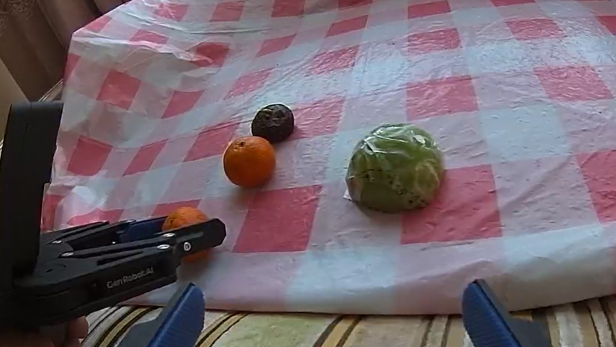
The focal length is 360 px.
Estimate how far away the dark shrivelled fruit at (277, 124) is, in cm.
31.7
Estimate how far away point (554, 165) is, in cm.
19.1
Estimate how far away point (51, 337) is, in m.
0.14
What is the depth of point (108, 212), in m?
0.34
